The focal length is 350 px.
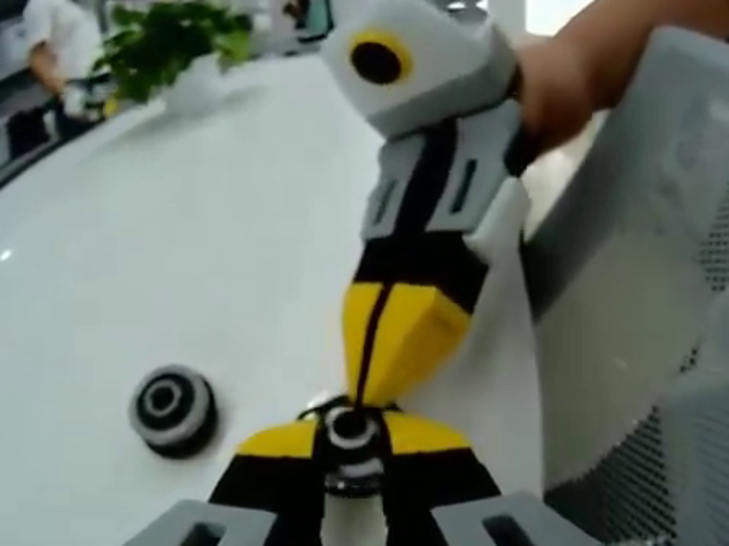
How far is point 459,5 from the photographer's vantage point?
0.110 m

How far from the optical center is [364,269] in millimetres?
149

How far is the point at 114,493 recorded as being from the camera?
107 mm

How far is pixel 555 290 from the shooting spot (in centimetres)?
21.3

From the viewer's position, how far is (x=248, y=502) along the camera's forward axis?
6.1cm

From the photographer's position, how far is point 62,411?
0.445ft

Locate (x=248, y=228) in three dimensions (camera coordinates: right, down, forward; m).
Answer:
(-0.092, -0.035, 0.265)

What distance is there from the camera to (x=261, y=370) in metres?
0.167

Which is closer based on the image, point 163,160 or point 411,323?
point 411,323

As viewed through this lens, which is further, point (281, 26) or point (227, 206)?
point (281, 26)

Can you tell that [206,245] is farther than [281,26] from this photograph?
No

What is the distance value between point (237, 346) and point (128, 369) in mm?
72

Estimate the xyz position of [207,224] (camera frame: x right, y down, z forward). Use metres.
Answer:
(-0.136, -0.042, 0.278)

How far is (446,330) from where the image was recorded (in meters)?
0.115

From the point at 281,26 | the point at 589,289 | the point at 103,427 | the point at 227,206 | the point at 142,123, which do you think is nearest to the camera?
the point at 103,427

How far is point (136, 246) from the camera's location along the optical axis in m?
0.260

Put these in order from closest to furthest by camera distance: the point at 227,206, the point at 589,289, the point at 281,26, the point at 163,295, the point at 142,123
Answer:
the point at 589,289
the point at 163,295
the point at 227,206
the point at 142,123
the point at 281,26

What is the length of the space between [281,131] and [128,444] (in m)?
0.437

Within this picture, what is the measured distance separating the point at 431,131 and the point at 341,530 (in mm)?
179

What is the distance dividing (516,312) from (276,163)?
0.295 meters

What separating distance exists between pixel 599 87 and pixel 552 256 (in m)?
0.120

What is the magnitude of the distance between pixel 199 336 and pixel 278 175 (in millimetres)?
209

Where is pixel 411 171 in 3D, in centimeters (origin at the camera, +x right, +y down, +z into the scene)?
(2.2, -4.7, 15.6)
